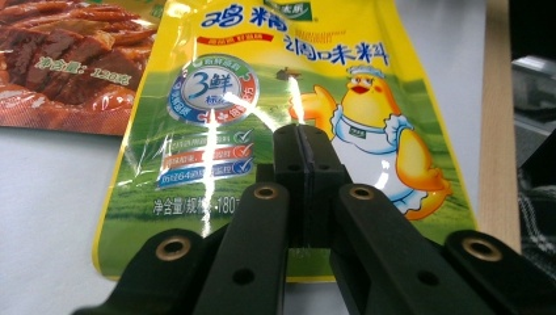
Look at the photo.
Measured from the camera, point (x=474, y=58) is 19.8 cm away.
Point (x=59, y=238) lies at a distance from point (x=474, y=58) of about 25.9 cm.
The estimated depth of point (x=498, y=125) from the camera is 18.8 cm.
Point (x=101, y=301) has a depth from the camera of 9.8 cm.
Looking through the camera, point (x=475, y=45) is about 20.7 cm away.
